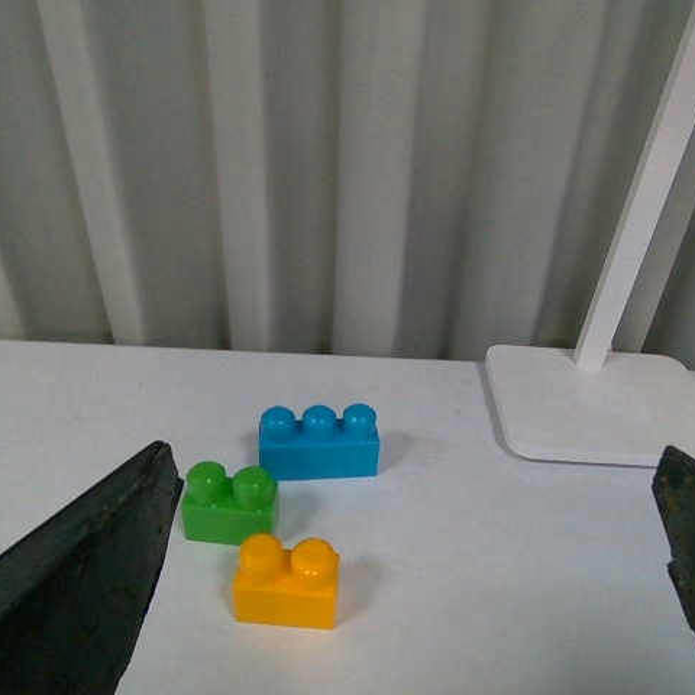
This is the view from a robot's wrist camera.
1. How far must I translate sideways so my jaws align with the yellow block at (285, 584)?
Looks like 5.1 centimeters left.
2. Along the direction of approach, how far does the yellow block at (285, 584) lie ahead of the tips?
Something like 15.4 centimeters.
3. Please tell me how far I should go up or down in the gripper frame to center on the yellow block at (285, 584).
22.8 centimeters down in the wrist view.
